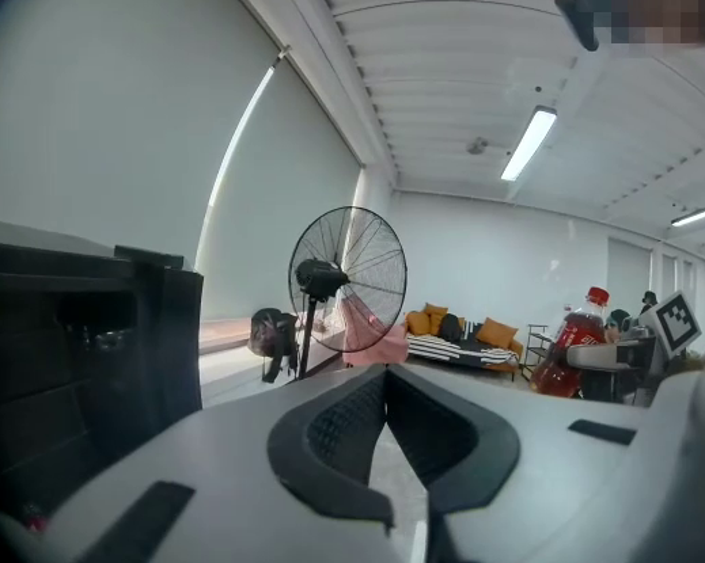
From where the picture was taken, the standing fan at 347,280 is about 102.3 centimeters away.
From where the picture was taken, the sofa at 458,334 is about 267.6 centimeters away.
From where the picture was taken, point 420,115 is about 177.2 centimeters away.
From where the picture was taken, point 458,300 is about 292.4 centimeters away.
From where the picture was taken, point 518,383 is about 206.8 centimeters away.
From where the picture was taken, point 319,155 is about 176.1 centimeters away.
